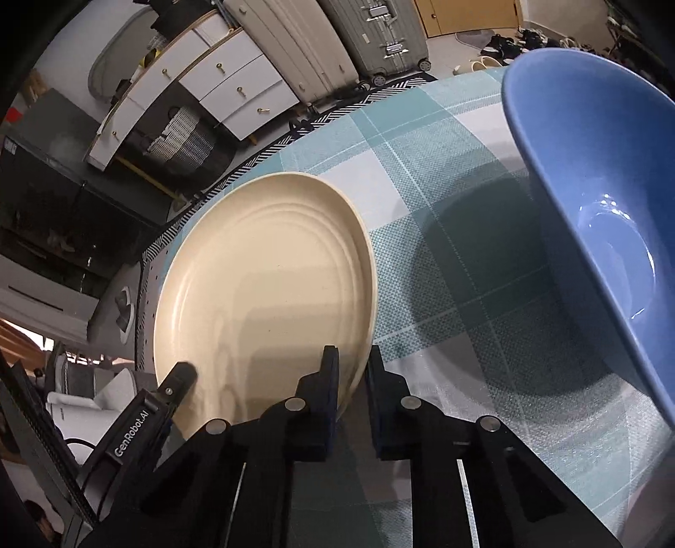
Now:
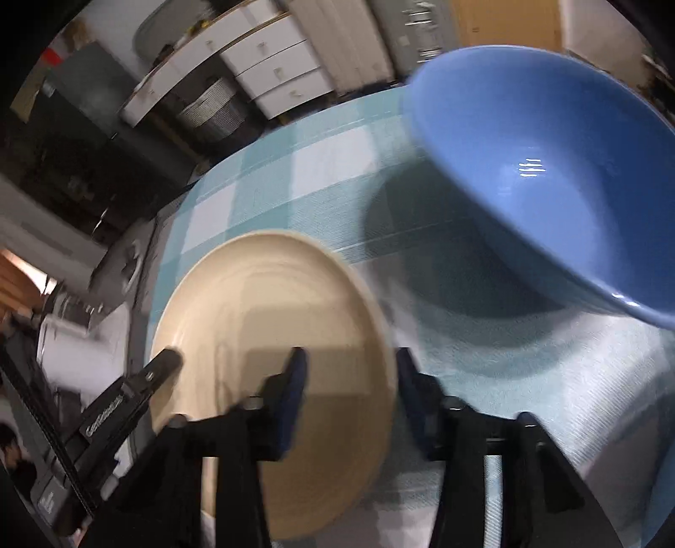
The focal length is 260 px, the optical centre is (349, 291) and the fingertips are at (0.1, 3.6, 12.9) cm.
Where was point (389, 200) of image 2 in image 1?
[436, 257]
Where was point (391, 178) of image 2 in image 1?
[431, 223]
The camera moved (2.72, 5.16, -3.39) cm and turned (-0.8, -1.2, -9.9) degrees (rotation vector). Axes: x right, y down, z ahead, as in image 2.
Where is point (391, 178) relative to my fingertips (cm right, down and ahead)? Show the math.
Same point in image 1: (431, 223)
Lens distortion: small
With the camera's turn undone = (431, 223) rotated by (0.8, 1.2, 9.9) degrees = (448, 234)
Disparity in x = 448 - 391 = 57 px
Pixels from centre = 448 - 349 = 99 px
Depth = (focal length · move right - pixels from centre · move ahead) / disparity = (260 · 2.72 - 99 · (-3.39)) / 57 = (707.2 - (-335.61)) / 57 = 1042.81 / 57 = 18.3 cm
Right of the camera ≈ 3.2 cm
Down from the camera ≈ -8.6 cm
Offset = (right, down, depth) - fingertips = (3.2, -8.6, 18.3) - (0.1, 3.6, 12.9) = (3.1, -12.2, 5.4) cm
If I closed now, would that point be between the fingertips? no
